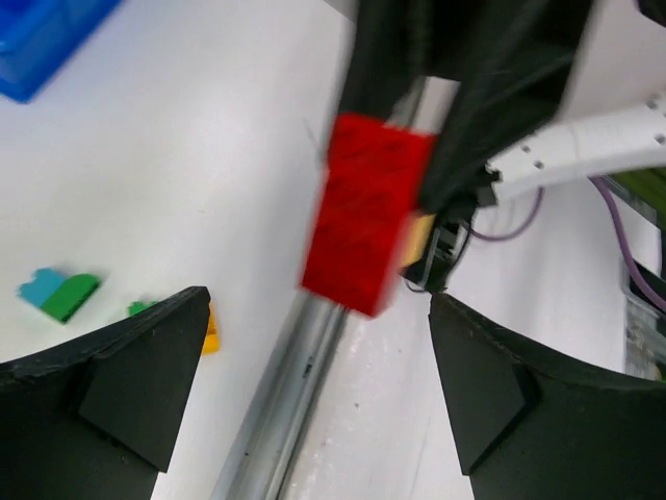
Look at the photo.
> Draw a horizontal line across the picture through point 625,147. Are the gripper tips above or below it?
below
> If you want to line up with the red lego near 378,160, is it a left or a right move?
right
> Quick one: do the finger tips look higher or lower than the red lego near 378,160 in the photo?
lower
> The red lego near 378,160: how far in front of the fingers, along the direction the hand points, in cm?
around 2.4 cm
